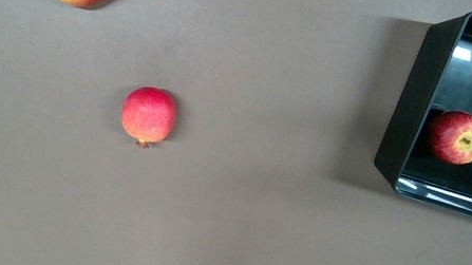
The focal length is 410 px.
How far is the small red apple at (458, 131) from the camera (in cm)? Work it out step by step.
Actual span ≈ 7.2 cm
Edges: (458, 111), (458, 164)
Span in pixels = 164 − 111 = 53 px
Depth = focal length × actual span ÷ span in pixels = 410 × 7.2 ÷ 53 = 55.7 cm
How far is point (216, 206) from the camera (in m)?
0.652
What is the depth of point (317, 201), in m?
0.643
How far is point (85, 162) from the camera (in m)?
0.648
